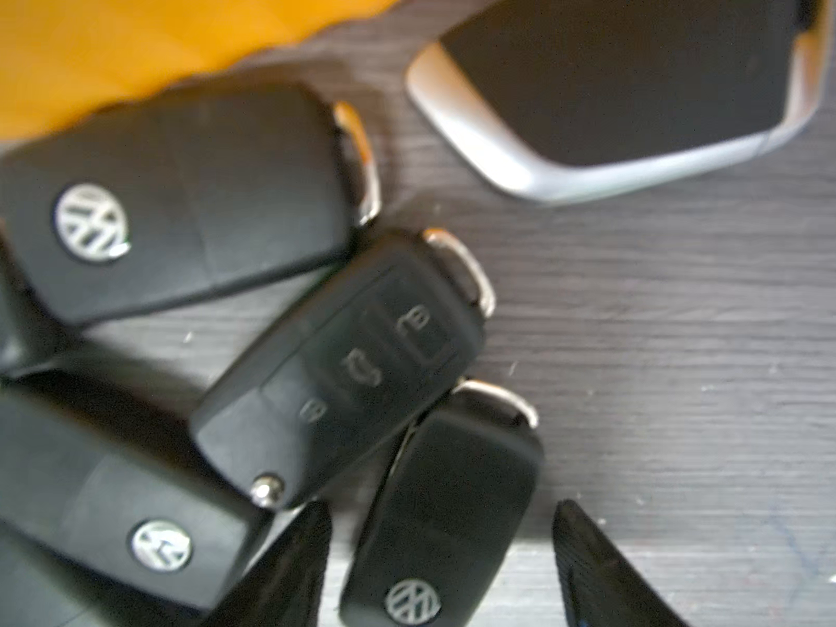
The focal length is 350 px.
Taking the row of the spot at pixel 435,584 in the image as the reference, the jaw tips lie above it.
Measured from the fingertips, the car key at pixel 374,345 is 6cm away.
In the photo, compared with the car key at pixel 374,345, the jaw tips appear lower.
